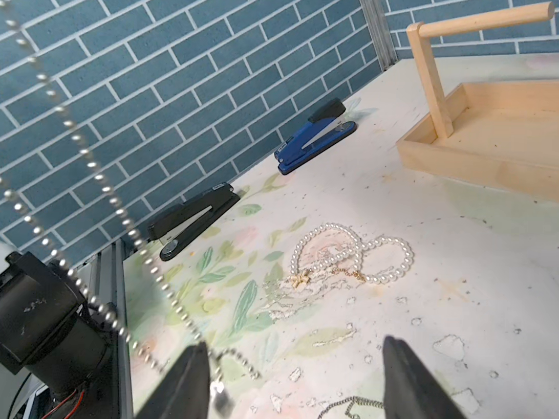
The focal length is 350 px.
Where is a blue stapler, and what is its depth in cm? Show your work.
Position in the image: (324, 131)
Edge pixels: (276, 158), (341, 116)
Size in pixels = √((341 - 276)² + (158 - 116)²) = 77 px
Actual size ≈ 13.4 cm
Distance = focal length · actual size / size in pixels = 350 · 13.4 / 77 = 60.9 cm
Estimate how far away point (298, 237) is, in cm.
44.0
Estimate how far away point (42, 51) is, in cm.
57.5
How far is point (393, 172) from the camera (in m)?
0.47
